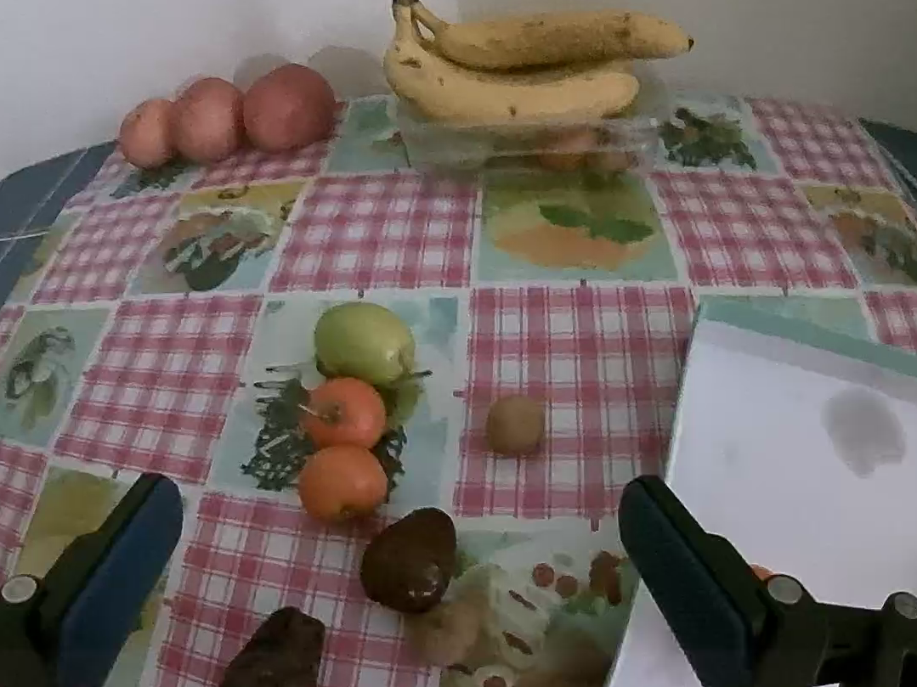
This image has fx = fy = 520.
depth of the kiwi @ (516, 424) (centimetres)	21.2
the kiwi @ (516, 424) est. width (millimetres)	27
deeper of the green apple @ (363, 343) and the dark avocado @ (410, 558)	green apple
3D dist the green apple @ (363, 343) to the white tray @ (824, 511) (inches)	9.2
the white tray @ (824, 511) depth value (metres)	0.165
